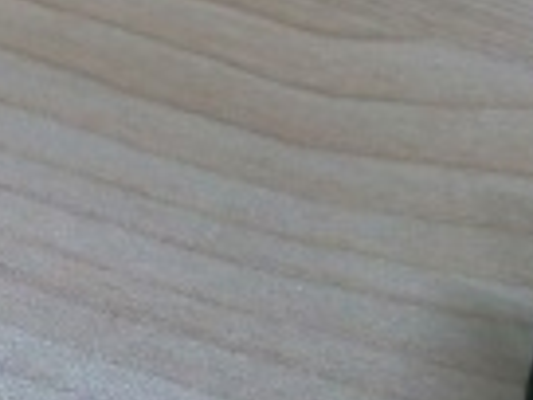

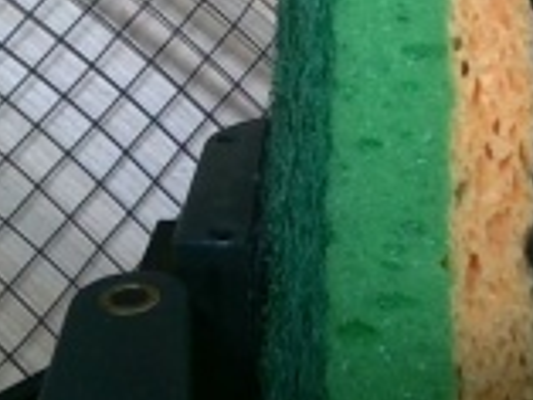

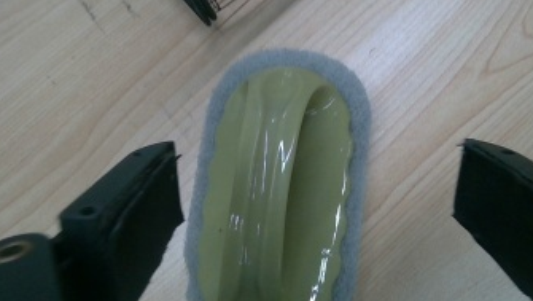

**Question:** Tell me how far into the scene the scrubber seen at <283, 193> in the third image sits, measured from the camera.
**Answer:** 127 millimetres

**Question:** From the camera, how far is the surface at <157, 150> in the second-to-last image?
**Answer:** 225 millimetres

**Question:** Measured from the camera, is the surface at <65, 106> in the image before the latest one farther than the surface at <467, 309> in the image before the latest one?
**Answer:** yes

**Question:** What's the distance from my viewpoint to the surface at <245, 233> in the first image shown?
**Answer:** 108 millimetres

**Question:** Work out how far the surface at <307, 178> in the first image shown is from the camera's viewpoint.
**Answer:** 114 millimetres

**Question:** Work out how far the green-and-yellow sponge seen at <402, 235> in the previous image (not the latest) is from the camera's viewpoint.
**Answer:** 70 millimetres

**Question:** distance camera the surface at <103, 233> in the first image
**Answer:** 104 millimetres

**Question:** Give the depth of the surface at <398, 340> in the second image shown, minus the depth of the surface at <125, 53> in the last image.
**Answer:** -140 millimetres

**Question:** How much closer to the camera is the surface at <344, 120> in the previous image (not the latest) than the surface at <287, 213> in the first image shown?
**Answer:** 39 millimetres

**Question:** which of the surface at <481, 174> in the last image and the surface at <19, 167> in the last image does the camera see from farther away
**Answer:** the surface at <19, 167> in the last image

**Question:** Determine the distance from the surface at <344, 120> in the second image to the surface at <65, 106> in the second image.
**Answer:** 171 millimetres

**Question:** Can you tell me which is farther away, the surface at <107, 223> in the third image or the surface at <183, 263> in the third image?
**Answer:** the surface at <183, 263> in the third image

